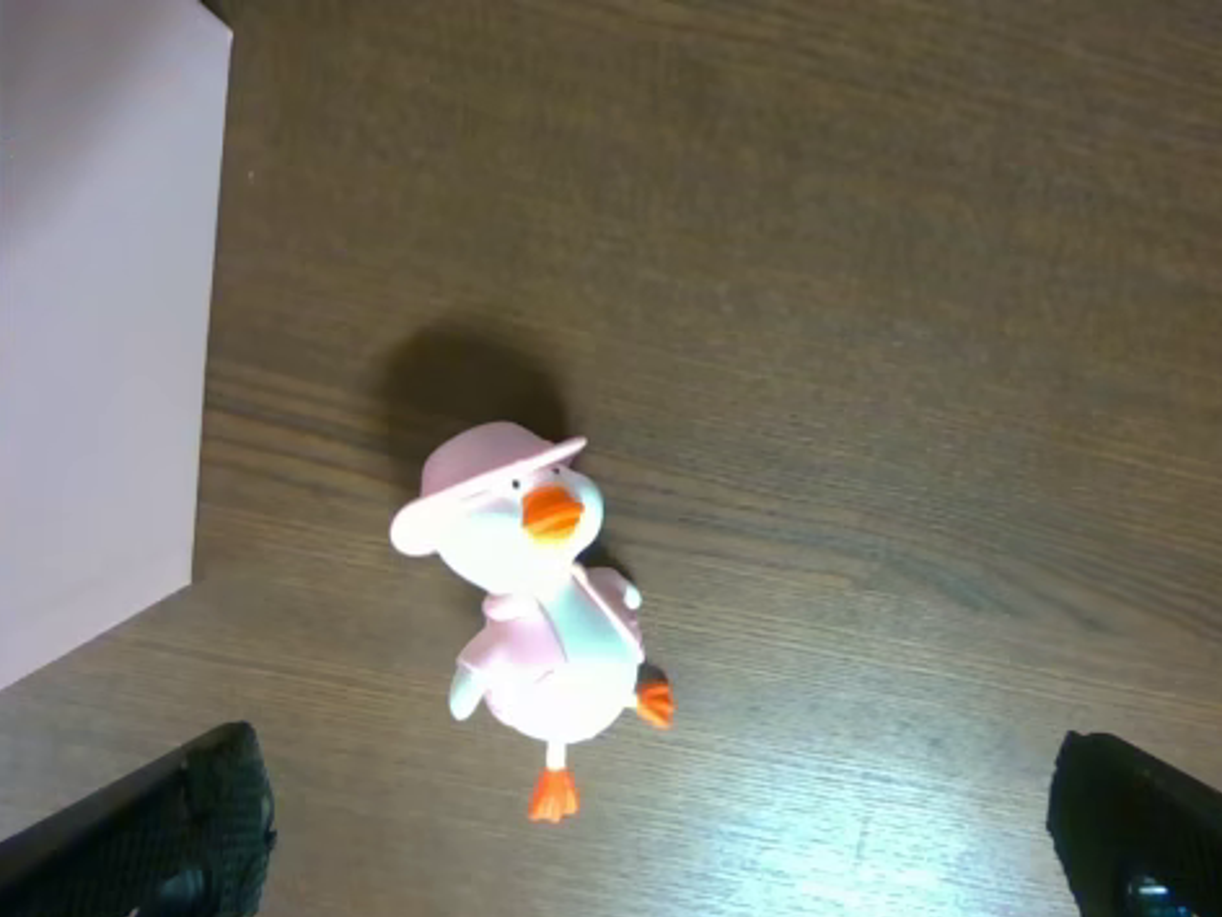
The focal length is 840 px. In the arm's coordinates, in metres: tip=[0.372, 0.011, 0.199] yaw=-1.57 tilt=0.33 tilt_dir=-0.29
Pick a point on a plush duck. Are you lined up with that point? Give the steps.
Plush duck: pixel (503, 516)
Where the gripper would land: (615, 497)
Gap right in the picture ≈ -0.034 m
Gap up in the picture ≈ 0.002 m
Picture right, in the arm's axes = (cos(yaw), sin(yaw)) = (cos(-1.57), sin(-1.57)) = (0.001, -1.000)
Picture up, in the arm's axes = (-sin(yaw), cos(yaw)) = (1.000, 0.001)
Move = gap right * picture right + gap up * picture up = -0.034 * (0.001, -1.000) + 0.002 * (1.000, 0.001) = (0.002, 0.034) m
New position = tip + move = (0.372, 0.011) + (0.002, 0.034) = (0.374, 0.045) m
Length of the move = sqrt(0.002^2 + 0.034^2) = 0.034 m
Lined up (within 0.02 m)? 0.034 >= 0.02, so no
